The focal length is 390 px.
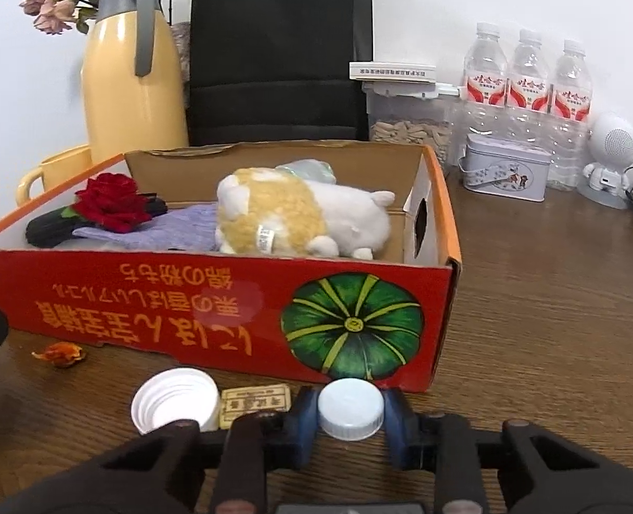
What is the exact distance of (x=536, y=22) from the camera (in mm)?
422

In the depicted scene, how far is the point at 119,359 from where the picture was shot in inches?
7.77

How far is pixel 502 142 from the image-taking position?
43.2 centimetres

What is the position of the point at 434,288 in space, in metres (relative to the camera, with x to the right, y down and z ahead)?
(0.044, 0.011, 0.140)

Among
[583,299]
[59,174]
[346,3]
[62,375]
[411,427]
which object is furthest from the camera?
[59,174]

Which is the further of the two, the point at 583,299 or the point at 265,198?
the point at 583,299

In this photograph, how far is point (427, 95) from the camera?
40.4cm

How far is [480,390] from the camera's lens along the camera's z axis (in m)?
0.17

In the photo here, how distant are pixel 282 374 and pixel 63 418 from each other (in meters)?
0.12

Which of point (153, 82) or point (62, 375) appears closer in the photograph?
point (62, 375)

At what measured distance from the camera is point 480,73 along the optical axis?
0.45 meters

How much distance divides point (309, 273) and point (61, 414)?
0.507 ft

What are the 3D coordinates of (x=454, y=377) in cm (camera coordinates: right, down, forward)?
(6.9, 6.0, 17.9)

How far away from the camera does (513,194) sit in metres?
0.43

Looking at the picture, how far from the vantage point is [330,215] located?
249 millimetres

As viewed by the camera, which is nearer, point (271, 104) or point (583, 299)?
point (583, 299)

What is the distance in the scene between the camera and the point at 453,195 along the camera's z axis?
0.43 m

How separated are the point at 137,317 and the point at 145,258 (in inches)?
1.58

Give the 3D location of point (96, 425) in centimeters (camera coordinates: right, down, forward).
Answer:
(-11.2, 7.9, 15.6)

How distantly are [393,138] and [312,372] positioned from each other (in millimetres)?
359

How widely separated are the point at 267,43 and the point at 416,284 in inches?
18.00

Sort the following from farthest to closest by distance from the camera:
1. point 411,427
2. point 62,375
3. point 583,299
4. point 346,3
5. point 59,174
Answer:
point 59,174
point 346,3
point 583,299
point 62,375
point 411,427

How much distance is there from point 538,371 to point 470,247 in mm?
149
